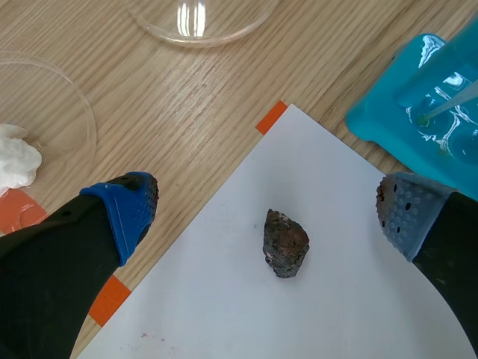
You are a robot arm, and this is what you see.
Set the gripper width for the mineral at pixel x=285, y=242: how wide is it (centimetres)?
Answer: 1.9 cm
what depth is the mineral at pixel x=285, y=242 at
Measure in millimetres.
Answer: 117 mm
